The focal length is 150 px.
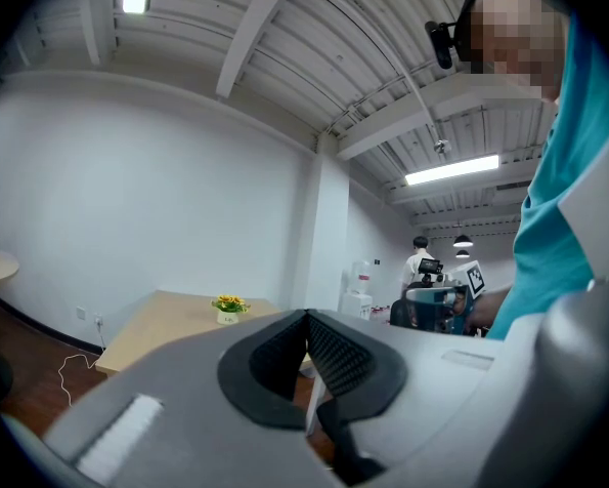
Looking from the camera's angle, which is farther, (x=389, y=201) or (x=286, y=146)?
(x=389, y=201)

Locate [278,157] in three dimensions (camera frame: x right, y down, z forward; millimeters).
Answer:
(-278, -954, 1543)

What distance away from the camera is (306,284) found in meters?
1.497

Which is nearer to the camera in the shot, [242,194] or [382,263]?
[242,194]

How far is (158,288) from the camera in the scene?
2.952ft

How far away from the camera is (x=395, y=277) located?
3.204 metres

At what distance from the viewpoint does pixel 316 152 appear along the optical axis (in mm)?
1755

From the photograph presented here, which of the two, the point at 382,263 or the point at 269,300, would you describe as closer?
the point at 269,300

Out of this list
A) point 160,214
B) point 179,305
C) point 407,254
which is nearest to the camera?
point 179,305

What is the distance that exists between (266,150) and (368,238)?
2078mm

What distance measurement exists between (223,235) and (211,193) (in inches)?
14.96

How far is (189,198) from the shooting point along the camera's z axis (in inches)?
41.19

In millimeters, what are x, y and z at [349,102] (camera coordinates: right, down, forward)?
(503, -1524, 1267)

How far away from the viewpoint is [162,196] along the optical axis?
35.81 inches

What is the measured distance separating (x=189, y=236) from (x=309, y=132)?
1.785 metres

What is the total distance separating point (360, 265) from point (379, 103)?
74.46 inches

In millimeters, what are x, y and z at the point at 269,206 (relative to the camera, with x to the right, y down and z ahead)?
(-347, -374, 1490)

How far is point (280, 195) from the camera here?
1567 millimetres

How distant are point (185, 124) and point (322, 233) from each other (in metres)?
1.712

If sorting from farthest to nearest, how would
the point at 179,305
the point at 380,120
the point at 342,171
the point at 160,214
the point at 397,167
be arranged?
the point at 397,167 > the point at 342,171 > the point at 380,120 > the point at 160,214 > the point at 179,305

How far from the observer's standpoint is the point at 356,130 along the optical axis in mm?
1515

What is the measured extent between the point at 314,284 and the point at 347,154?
1604mm

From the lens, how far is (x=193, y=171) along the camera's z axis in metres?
1.046
